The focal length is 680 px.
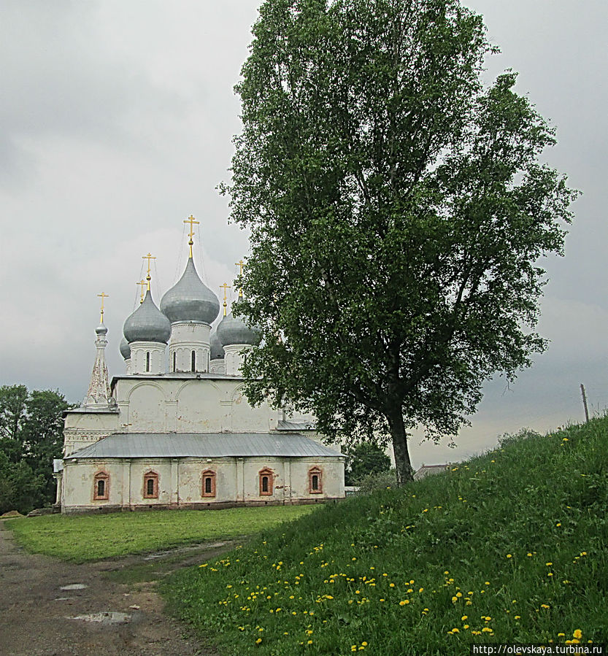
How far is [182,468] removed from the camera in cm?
3594

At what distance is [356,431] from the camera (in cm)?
1508

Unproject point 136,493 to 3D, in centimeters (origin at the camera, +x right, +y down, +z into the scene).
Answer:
(-867, 859, 3512)

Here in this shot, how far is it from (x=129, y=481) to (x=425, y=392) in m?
24.9

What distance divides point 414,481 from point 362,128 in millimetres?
7161

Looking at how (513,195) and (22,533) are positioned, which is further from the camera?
(22,533)

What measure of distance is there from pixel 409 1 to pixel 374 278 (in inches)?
231

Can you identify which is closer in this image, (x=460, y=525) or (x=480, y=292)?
(x=460, y=525)

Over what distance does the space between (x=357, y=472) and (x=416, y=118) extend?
4816 cm

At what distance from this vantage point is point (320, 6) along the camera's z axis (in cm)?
1385

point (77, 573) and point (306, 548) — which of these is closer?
point (306, 548)

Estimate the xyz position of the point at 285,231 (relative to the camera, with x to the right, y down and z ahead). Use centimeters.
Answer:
(-38, -198, 1395)

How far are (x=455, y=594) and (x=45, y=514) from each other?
35.9m

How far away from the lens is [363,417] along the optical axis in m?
14.7

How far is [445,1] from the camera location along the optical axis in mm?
13672

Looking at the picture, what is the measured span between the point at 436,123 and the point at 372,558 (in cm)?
833

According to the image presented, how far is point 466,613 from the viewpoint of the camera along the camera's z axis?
592 cm

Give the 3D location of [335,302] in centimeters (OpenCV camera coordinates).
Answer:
(59, -48, 1277)

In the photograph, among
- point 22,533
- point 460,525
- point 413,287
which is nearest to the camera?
point 460,525

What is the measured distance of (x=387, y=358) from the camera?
519 inches

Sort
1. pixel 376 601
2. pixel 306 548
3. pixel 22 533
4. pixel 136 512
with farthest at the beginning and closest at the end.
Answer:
1. pixel 136 512
2. pixel 22 533
3. pixel 306 548
4. pixel 376 601

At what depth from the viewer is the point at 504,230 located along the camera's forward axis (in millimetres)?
12641

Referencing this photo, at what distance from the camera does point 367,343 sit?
499 inches
